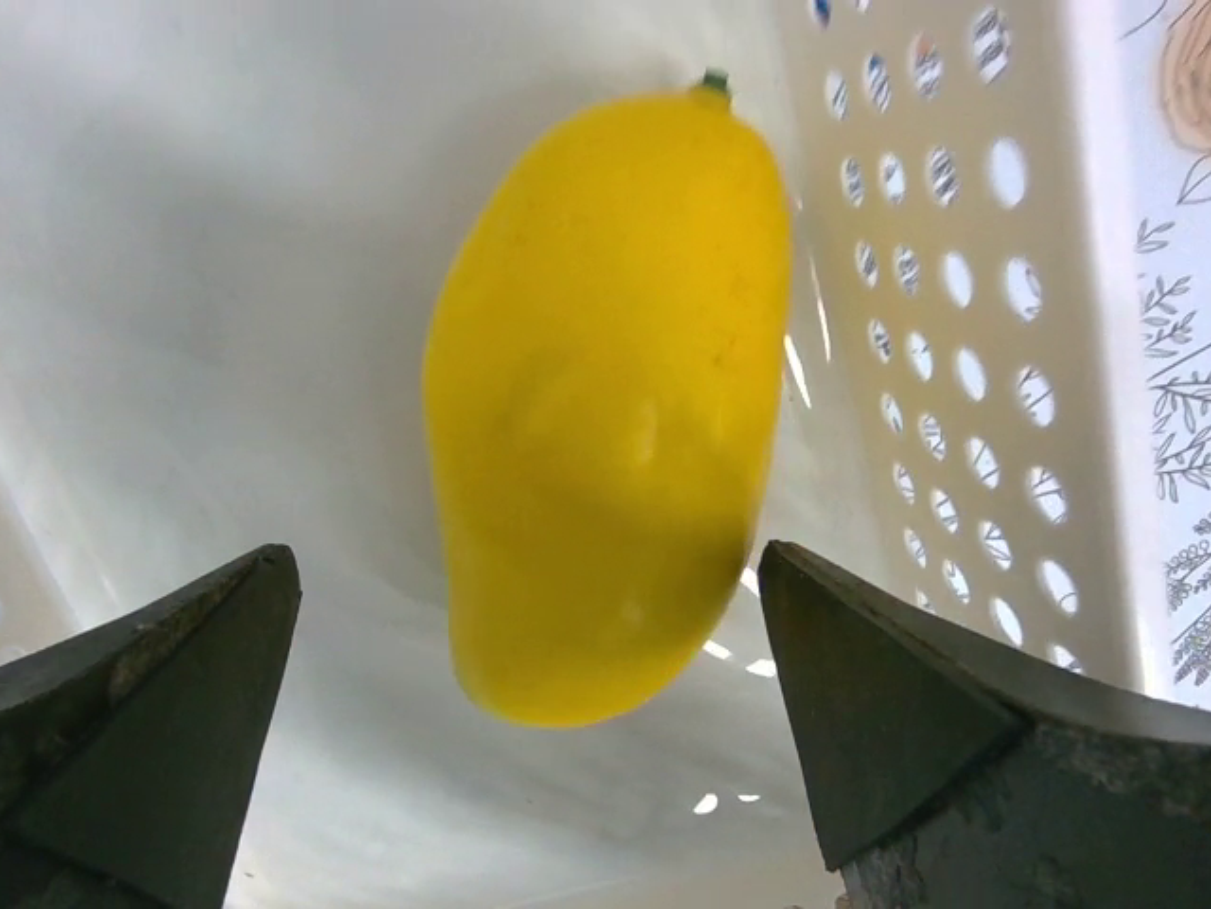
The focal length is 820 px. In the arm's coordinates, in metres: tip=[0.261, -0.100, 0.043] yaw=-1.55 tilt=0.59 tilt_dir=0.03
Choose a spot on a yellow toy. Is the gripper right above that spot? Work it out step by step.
Yellow toy: pixel (610, 311)
Spot straight below the gripper: (527, 564)
Error right in the picture ~ 0.013 m
Error up in the picture ~ 0.047 m
Picture right, in the arm's axes = (cos(yaw), sin(yaw)) = (cos(-1.55), sin(-1.55)) = (0.021, -1.000)
Picture up, in the arm's axes = (-sin(yaw), cos(yaw)) = (1.000, 0.021)
Move = error right * picture right + error up * picture up = 0.013 * (0.021, -1.000) + 0.047 * (1.000, 0.021) = (0.047, -0.012) m
Goal = tip + move = (0.261, -0.100) + (0.047, -0.012) = (0.308, -0.112) m
Length of the move = sqrt(0.047**2 + (-0.012)**2) = 0.049 m
Lined up (within 0.02 m)? 0.049 >= 0.02, so no
